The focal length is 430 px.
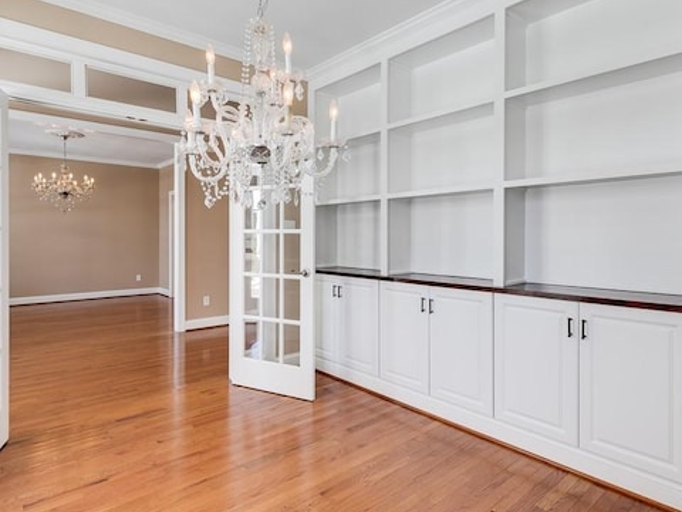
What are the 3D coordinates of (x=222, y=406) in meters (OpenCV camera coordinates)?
(-0.88, 1.11, 3.19)

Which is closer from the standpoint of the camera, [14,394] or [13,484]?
[13,484]

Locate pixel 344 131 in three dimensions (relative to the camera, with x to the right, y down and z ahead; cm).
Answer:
(3, -121, 420)

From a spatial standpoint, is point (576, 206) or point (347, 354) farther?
point (347, 354)

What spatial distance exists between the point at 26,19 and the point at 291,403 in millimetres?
3187

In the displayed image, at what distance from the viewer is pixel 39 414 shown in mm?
2990

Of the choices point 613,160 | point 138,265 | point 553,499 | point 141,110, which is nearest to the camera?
point 553,499

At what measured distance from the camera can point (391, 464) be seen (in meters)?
2.41

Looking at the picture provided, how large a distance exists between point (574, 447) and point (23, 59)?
13.4 ft

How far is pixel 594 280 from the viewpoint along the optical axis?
2.62 meters

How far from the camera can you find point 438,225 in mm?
3453

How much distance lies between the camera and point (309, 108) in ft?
14.0

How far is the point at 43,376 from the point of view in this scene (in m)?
3.82

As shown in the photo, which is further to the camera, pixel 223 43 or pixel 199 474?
pixel 223 43

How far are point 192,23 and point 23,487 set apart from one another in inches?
125

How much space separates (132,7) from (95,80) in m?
0.58

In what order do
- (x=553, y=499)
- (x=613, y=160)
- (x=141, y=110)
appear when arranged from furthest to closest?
(x=141, y=110) → (x=613, y=160) → (x=553, y=499)

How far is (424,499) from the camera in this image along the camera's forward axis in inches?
82.3

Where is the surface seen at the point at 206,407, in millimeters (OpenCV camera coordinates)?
(-992, 1115, 3162)

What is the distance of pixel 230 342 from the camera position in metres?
3.74

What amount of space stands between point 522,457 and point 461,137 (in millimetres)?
2203

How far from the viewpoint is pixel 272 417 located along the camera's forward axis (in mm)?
3000

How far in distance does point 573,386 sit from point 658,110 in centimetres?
156
